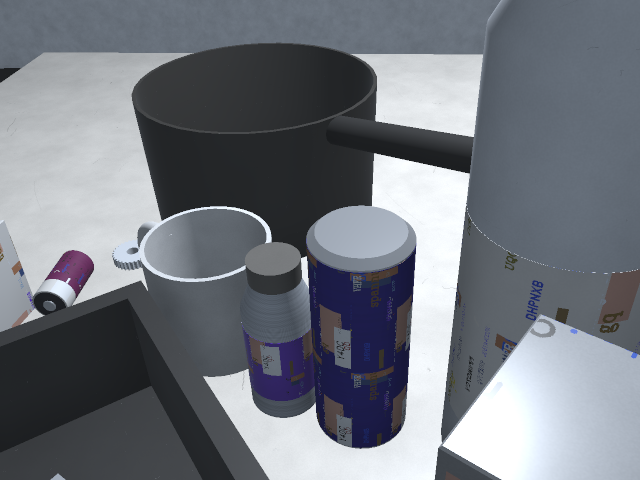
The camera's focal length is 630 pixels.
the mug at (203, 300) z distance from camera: 14.7 inches
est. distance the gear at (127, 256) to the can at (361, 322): 10.8 inches
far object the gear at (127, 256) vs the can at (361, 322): the gear
